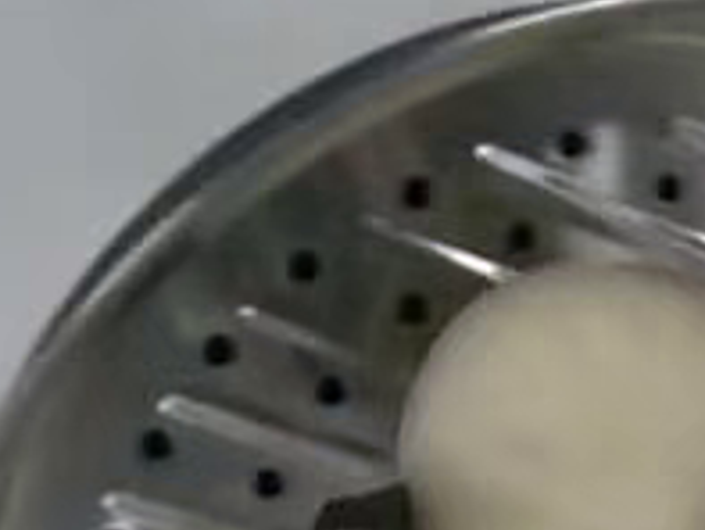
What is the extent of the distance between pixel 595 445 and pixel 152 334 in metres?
0.09

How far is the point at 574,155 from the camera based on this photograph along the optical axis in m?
0.25

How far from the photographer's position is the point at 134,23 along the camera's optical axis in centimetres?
39.0

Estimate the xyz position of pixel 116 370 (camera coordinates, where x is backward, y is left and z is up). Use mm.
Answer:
(-249, 46, -21)

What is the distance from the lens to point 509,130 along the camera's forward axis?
0.25 m

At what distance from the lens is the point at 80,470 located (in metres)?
0.25

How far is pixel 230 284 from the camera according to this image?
9.83 inches

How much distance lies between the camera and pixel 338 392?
0.26 meters

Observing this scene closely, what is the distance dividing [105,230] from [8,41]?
0.07m

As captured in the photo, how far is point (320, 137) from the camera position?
18.2 centimetres

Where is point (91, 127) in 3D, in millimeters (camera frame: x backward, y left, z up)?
(-393, 81, 44)

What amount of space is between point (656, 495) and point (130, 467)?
10.7 cm

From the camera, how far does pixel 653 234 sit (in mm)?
258

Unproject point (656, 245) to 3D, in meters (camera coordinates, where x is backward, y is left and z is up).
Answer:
(-0.258, -0.069, 0.004)

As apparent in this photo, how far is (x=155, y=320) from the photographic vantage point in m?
0.25
